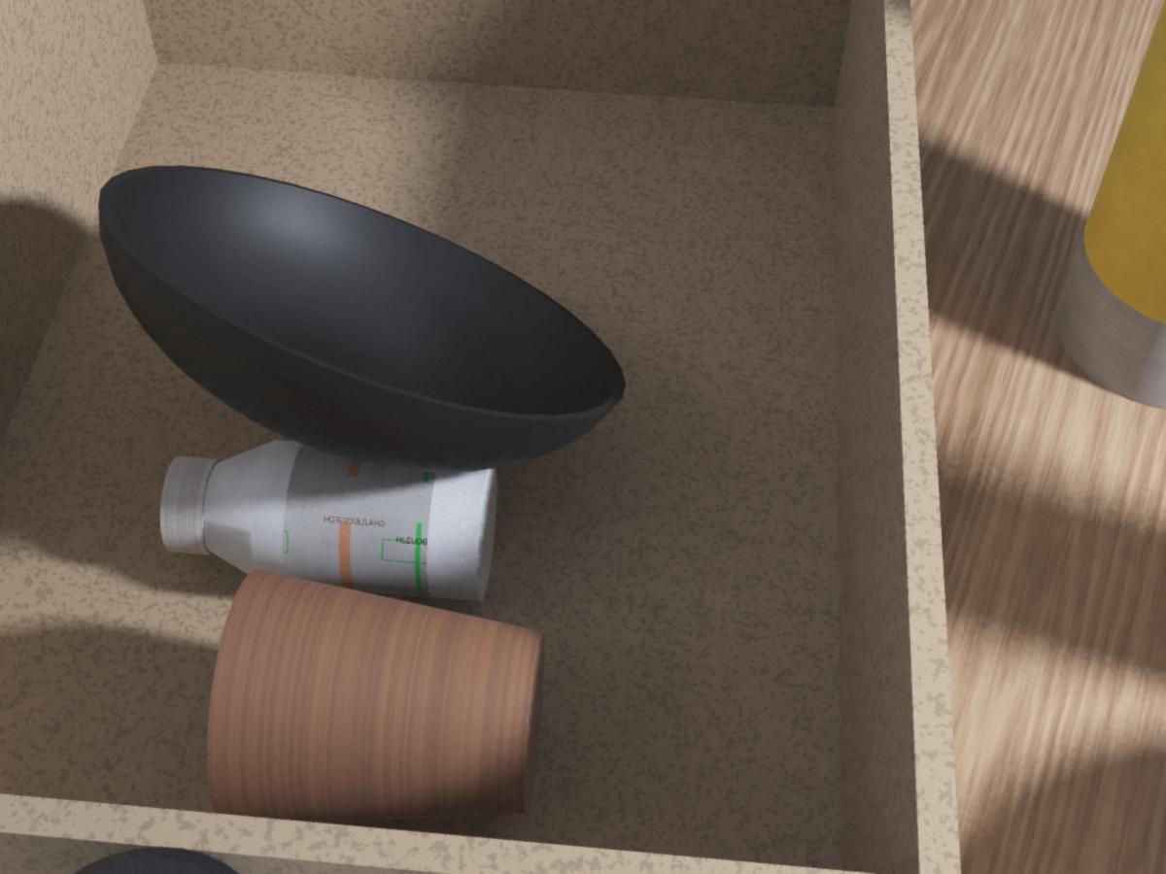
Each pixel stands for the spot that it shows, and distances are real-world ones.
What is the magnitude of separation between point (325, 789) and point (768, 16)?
358mm

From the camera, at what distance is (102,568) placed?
1.667ft

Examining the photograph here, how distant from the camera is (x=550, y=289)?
0.59 m

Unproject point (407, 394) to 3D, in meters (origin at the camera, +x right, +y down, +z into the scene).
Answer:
(-0.045, -0.011, 0.406)

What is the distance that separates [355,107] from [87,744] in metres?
0.29

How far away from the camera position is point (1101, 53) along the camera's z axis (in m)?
0.68

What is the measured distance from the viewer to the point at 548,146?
2.087 feet

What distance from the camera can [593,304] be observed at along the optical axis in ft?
1.91

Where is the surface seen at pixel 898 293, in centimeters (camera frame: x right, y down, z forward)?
(8.4, -3.8, 42.5)

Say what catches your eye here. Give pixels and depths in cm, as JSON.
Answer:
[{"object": "bowl", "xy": [352, 320], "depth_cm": 53.8}, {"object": "cup", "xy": [369, 707], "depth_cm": 40.8}]

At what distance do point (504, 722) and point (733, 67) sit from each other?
0.33 metres

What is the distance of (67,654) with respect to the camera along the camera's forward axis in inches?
19.22

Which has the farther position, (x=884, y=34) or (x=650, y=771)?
(x=884, y=34)

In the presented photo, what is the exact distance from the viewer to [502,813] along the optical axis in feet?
1.40

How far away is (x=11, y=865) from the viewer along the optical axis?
1.119 feet

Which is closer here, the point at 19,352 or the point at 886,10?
the point at 886,10

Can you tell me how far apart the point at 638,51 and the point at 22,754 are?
356mm

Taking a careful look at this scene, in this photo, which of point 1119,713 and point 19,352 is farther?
point 19,352
